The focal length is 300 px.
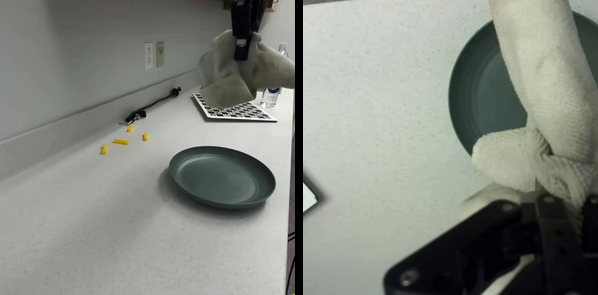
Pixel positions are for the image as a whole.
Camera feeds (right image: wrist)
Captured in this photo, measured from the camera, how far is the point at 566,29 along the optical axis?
0.136 meters

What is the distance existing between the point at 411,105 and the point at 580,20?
278mm

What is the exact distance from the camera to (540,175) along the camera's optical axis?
141mm

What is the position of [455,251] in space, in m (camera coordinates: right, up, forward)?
(0.002, -0.033, 0.096)

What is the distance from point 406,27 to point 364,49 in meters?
0.075

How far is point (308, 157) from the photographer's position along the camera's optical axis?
0.574 metres

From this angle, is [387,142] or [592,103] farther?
[387,142]

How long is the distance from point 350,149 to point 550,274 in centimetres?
51.2

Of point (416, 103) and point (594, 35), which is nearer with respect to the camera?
point (594, 35)

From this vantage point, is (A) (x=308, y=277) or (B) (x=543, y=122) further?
(A) (x=308, y=277)

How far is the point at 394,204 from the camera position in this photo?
1.859 ft

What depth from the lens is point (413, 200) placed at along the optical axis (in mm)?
554

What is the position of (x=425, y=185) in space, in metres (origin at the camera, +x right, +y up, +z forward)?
(-0.042, -0.066, 0.538)

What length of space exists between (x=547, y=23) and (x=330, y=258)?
65.1cm

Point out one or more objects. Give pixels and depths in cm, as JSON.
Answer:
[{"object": "cloth", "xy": [549, 78], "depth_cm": 13.8}]

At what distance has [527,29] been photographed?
0.458 feet

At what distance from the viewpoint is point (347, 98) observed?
1.697ft

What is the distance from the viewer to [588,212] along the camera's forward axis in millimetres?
112
